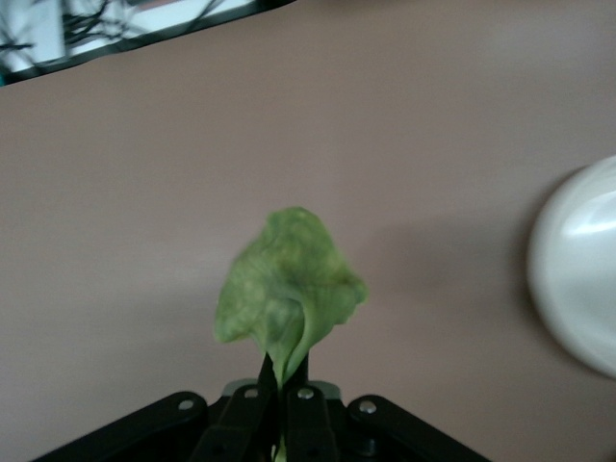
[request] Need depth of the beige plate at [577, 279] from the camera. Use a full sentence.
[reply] Along the camera's viewing axis, the beige plate at [577, 279] is 32.7 cm out.
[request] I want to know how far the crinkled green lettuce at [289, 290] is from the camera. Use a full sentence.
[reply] The crinkled green lettuce at [289, 290] is at a depth of 17.5 cm.
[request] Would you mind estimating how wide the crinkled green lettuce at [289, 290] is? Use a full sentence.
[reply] The real width of the crinkled green lettuce at [289, 290] is roughly 6.9 cm.
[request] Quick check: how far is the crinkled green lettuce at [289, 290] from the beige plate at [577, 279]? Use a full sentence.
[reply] As the crow flies, the crinkled green lettuce at [289, 290] to the beige plate at [577, 279] is 28.9 cm.
